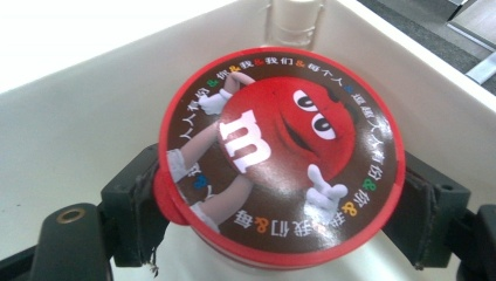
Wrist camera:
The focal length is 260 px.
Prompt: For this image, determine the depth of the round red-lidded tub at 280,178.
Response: 5.5 cm

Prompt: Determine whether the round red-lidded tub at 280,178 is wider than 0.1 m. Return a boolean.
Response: False

